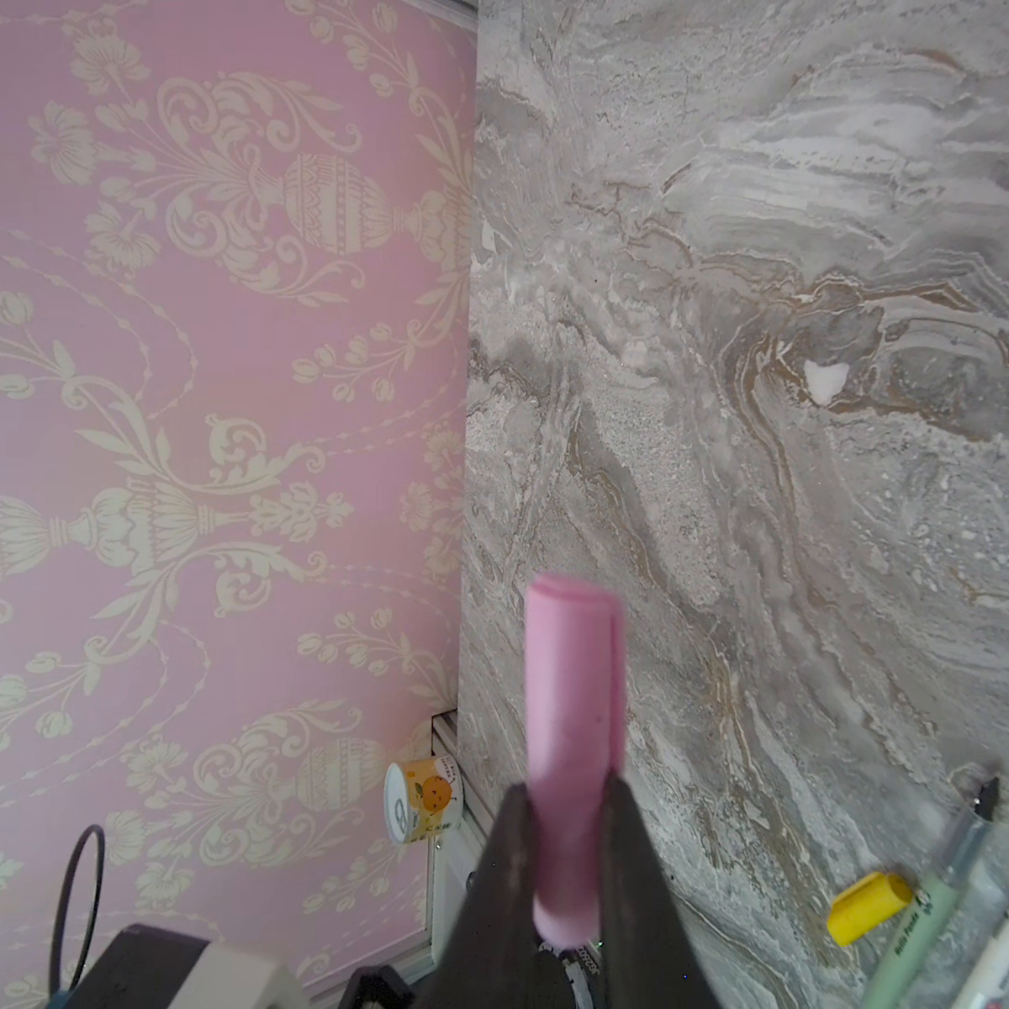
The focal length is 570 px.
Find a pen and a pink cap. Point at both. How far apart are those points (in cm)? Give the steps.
Pen: at (924, 919), depth ≈ 21.3 cm
Pink cap: at (571, 611), depth ≈ 8.5 cm
Offset across the image ≈ 19.0 cm
Depth offset = 21.3 − 8.5 = 12.8 cm
Straight-line distance = √(offset across the image² + depth offset²) = √(19.0² + 12.8²) = 22.9 cm
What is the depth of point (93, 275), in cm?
44.7
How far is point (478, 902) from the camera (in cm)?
6.8
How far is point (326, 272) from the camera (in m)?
0.54
